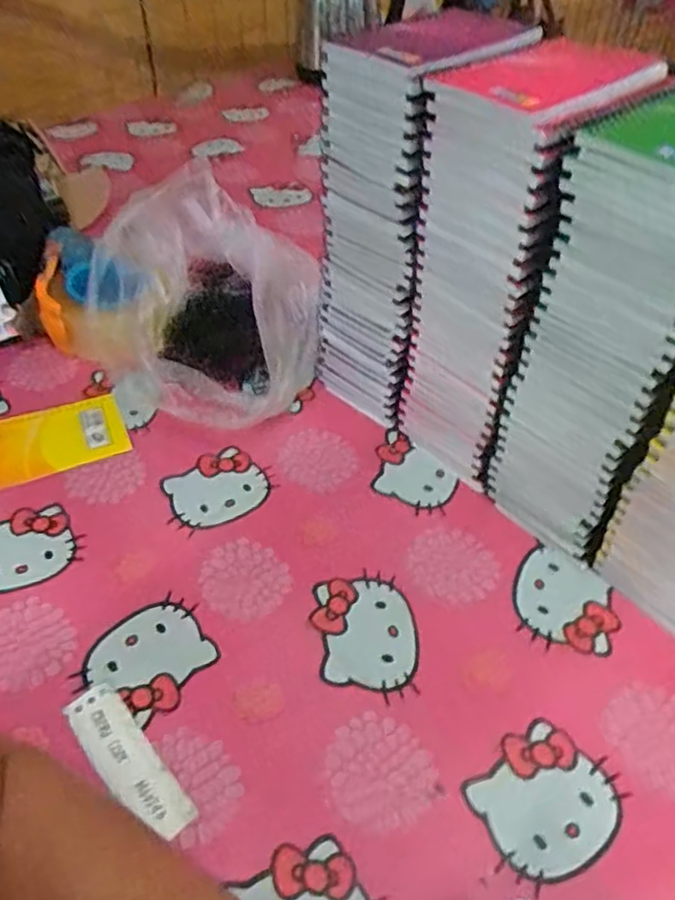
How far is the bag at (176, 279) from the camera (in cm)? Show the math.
Opposite edges: (35, 294), (320, 294)
Physical span ≈ 28.3 cm
Span in pixels = 320 − 35 = 285 px
Focal length ≈ 680 px
Depth = focal length × physical span ÷ span in pixels = 680 × 28.3 ÷ 285 = 67.5 cm
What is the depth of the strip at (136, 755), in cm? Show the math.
Opposite edges: (81, 694), (178, 836)
Physical span ≈ 10.2 cm
Span in pixels = √((178 − 81)² + (836 − 694)²) = 172 px
Depth = focal length × physical span ÷ span in pixels = 680 × 10.2 ÷ 172 = 40.3 cm
